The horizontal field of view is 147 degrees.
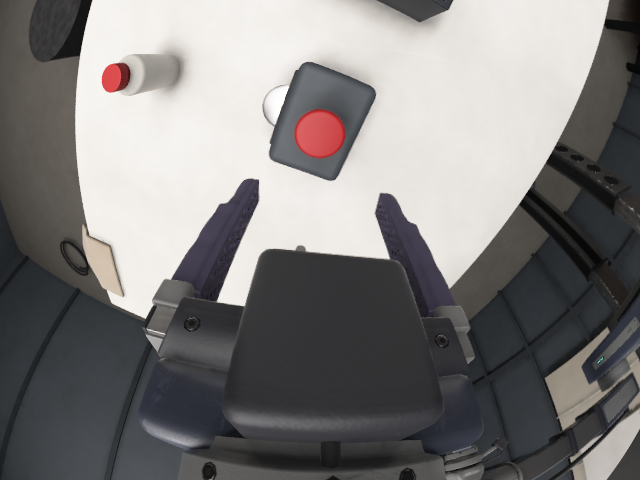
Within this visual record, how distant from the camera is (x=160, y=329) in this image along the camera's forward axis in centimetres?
6.0

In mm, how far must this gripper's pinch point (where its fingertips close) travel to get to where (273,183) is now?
323

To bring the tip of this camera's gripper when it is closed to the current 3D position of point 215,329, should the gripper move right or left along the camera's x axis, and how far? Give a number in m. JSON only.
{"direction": "left", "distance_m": 0.025}

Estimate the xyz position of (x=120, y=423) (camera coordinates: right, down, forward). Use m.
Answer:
(-1.924, 1.770, 1.379)

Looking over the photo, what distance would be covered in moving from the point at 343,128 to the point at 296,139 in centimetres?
4.8

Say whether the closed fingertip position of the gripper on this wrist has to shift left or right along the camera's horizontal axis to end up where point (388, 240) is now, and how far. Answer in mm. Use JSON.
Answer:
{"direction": "right", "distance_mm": 40}

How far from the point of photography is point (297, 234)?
1.766 ft

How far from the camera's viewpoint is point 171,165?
43.5 cm

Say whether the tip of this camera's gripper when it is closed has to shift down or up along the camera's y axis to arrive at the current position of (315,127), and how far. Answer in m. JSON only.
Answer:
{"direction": "up", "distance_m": 0.081}

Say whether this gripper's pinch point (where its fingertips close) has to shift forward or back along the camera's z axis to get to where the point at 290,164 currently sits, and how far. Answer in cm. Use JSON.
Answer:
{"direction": "forward", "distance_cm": 14.7}

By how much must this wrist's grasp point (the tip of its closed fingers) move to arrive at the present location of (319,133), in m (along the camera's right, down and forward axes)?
(0.000, -0.076, 0.067)

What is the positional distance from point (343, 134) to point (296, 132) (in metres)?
0.047

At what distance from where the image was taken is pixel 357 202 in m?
0.490

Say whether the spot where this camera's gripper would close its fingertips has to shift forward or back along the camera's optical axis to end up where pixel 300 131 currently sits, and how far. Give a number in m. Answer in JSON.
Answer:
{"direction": "forward", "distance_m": 0.066}

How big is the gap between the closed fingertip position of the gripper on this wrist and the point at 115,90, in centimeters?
32.4

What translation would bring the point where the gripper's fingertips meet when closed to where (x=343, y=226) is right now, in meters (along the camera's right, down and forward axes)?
(0.050, 0.001, 0.359)

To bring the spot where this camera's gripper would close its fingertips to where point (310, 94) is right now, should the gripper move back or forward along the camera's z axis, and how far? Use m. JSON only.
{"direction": "forward", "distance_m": 0.091}

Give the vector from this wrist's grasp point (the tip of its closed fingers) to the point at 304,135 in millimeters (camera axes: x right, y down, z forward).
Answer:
(-15, -75, 69)

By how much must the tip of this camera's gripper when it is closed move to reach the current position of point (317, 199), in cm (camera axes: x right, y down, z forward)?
(-0.4, -5.0, 32.1)

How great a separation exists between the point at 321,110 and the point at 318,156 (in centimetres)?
4.8
